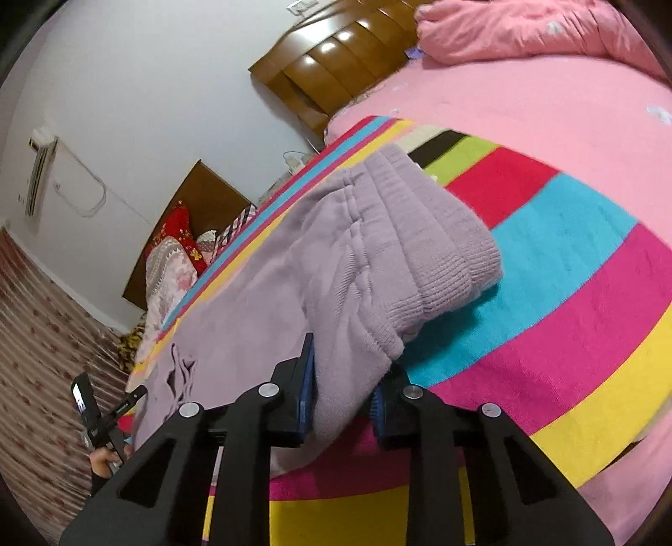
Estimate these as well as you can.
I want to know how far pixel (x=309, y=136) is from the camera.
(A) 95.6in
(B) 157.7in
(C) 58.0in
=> C
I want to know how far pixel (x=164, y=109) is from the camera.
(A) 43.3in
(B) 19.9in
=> A
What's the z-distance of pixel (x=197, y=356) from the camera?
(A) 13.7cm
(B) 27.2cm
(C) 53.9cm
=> B
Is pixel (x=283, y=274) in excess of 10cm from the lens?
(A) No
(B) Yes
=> B
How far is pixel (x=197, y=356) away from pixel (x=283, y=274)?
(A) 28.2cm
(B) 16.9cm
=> B
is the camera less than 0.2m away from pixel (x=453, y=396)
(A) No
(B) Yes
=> B
